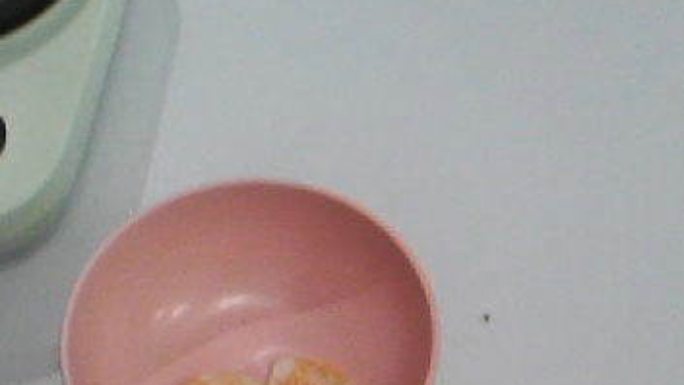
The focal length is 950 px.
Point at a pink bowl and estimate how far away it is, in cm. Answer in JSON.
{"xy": [235, 277], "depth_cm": 39.7}
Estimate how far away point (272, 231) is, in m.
0.389
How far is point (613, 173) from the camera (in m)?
0.451
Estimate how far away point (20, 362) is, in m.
0.405
